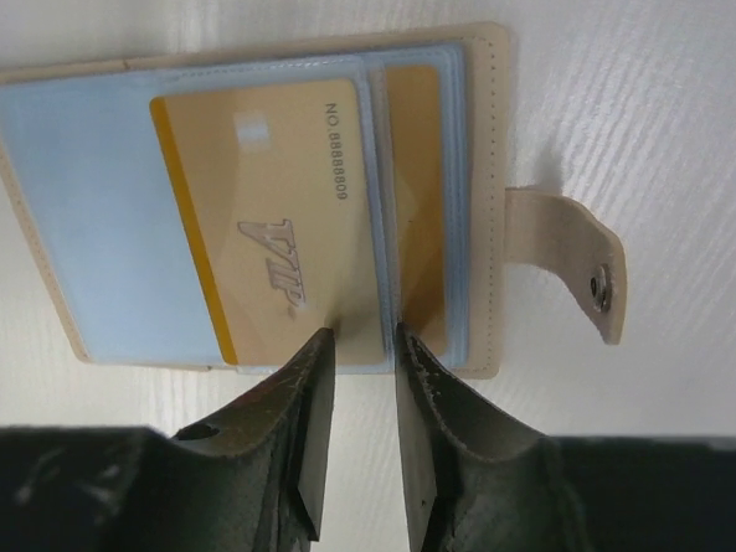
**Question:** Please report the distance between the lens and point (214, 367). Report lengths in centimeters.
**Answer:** 17.4 cm

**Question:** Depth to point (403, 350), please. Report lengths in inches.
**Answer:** 4.9 in

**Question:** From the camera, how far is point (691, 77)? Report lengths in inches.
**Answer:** 4.3 in

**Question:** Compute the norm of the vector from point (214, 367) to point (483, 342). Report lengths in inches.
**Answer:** 3.7 in

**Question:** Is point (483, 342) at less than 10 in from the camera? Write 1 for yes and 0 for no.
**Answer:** 1

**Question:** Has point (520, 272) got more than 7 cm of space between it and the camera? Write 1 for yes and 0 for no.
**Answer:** 1

